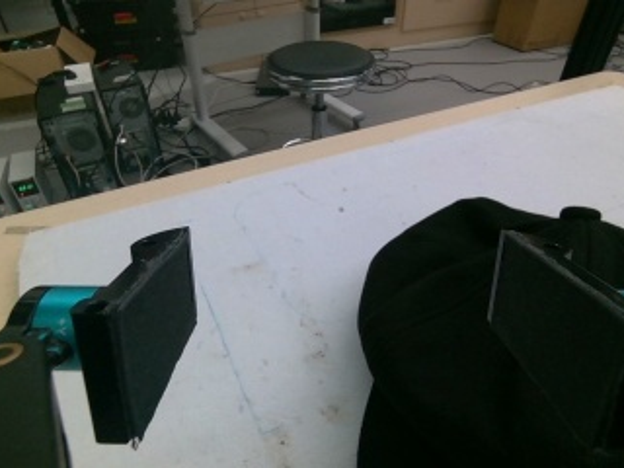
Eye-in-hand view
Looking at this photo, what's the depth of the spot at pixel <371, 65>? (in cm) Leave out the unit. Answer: 119
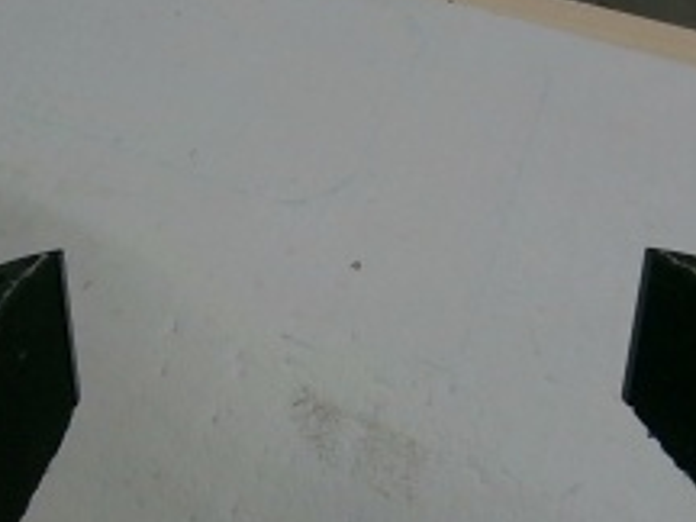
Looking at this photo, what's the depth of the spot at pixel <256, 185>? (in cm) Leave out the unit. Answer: 32
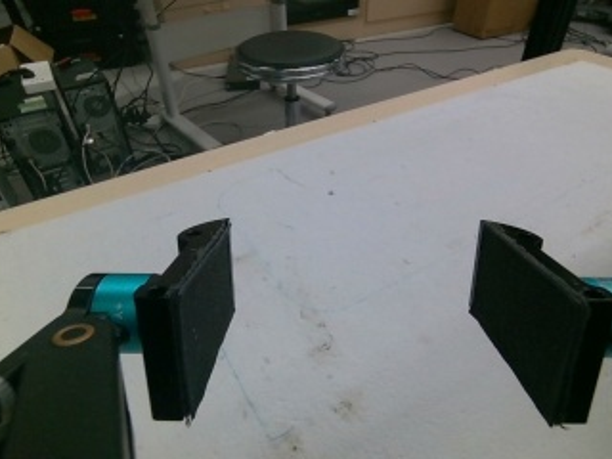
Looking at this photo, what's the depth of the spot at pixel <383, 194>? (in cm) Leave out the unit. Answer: 37
